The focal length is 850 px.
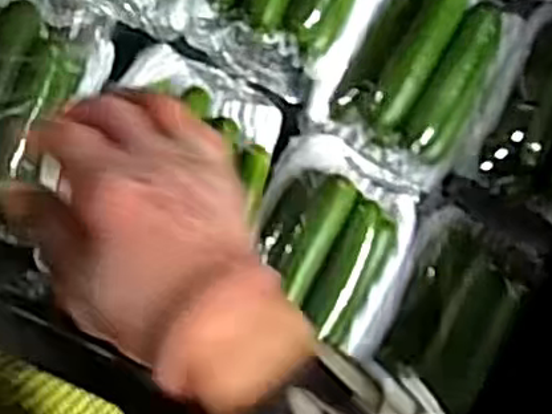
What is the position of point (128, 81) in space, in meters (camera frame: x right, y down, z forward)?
(-0.102, -0.087, 0.587)

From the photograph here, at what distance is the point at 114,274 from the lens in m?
0.341

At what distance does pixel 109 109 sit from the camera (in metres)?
0.382

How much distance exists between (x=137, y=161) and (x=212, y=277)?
6.1 cm

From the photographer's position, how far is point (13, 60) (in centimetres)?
54.8

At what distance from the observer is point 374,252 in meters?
0.606

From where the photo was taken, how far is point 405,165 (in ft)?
2.084

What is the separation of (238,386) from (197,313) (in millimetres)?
33

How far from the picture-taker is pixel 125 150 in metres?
0.371

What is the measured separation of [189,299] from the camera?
1.132ft

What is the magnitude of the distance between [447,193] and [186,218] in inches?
13.48

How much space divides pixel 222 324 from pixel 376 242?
0.887 ft

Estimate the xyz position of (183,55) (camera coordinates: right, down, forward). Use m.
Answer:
(-0.067, -0.110, 0.615)

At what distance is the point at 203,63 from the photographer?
0.622 m

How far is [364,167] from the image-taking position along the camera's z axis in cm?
62.5

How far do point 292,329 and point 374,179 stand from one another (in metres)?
0.288

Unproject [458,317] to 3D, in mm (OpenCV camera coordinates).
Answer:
(130, 79, 611)

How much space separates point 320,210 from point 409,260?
8.5 centimetres
